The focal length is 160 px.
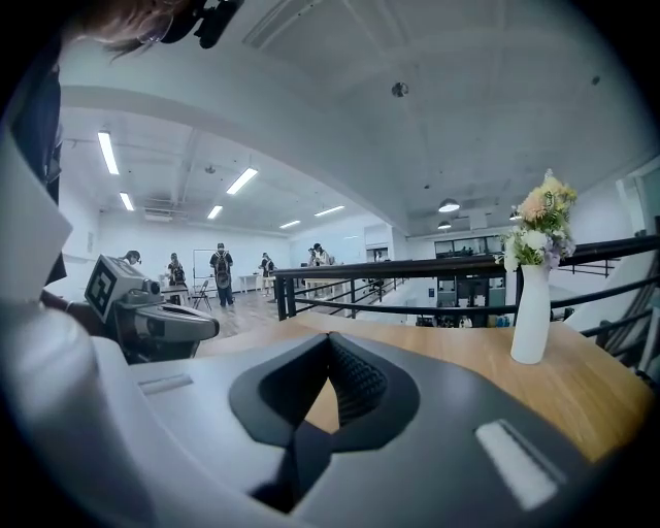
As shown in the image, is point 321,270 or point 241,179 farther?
point 241,179

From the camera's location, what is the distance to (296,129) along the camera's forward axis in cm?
139.1

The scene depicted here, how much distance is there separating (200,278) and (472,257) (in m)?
6.077

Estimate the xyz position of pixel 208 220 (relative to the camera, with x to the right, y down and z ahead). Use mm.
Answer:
(-4234, -1289, 4525)

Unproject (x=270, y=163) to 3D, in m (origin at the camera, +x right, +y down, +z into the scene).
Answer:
(-1.447, -2.265, 3.289)

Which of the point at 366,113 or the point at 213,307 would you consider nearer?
the point at 366,113

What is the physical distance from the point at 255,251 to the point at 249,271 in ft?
2.728

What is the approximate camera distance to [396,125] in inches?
83.32

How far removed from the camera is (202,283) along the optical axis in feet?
13.762

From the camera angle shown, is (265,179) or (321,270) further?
(265,179)

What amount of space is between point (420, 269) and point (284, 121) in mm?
1798

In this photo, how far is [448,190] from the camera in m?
3.694

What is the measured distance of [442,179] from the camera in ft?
10.974

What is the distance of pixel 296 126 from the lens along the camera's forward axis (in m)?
1.384

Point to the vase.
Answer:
(533, 310)

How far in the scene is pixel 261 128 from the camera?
108.0 centimetres

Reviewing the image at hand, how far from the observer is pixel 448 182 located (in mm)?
3367

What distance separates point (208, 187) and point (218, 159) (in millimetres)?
1305
